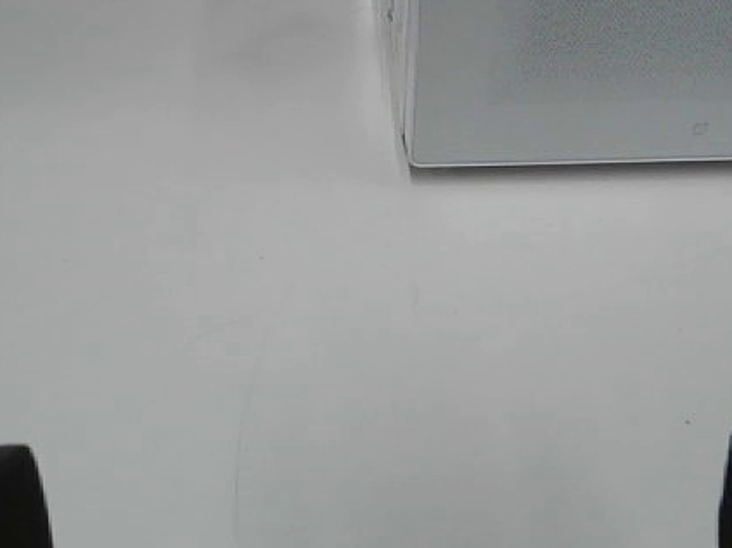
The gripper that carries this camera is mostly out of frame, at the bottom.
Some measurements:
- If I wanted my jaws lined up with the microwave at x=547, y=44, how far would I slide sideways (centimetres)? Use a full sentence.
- The TCP must translate sideways to align with the microwave, by 9.5 centimeters right.
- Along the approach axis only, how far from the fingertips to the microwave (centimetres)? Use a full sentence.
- The axial distance from the jaws to the microwave is 39.7 centimeters.
